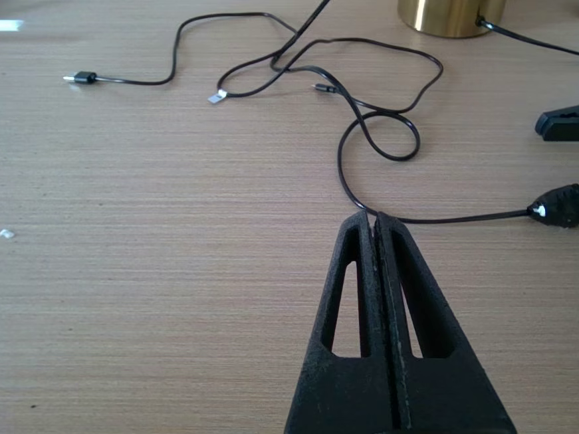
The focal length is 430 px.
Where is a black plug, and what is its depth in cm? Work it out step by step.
Location: (563, 208)
Opposite edges: (557, 188), (573, 227)
Apparent size = sqrt((573 - 557)^2 + (227 - 188)^2) = 42 px
Physical size: about 3.3 cm
Distance = focal length * physical size / apparent size = 430 * 3.3 / 42 = 33.8 cm
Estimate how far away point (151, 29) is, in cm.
49.2
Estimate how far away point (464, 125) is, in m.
0.40
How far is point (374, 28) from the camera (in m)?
0.49
